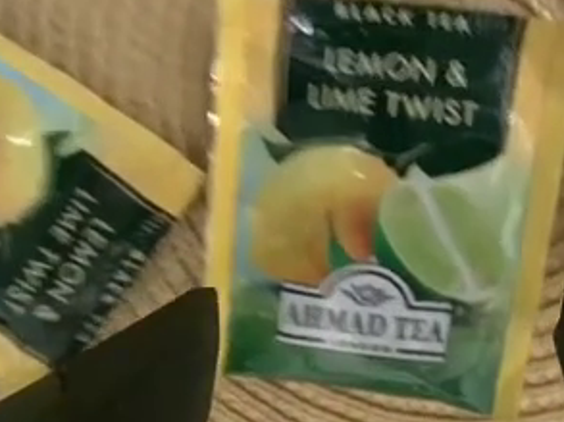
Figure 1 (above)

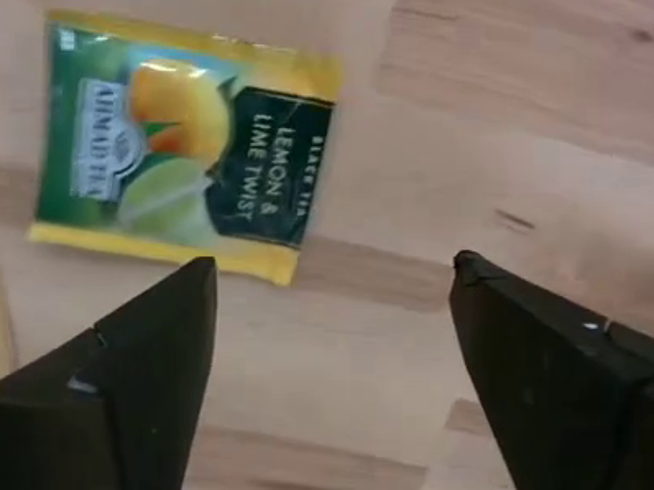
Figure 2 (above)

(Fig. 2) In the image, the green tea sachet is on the left.
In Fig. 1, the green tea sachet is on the right.
